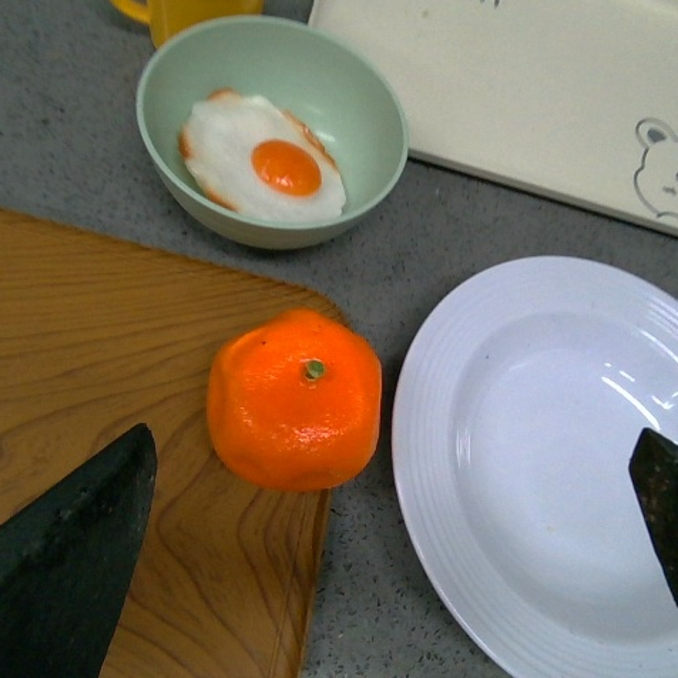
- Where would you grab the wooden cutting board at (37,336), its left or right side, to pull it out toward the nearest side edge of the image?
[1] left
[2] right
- 1
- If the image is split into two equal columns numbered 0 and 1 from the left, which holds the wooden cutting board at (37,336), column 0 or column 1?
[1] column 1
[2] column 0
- 2
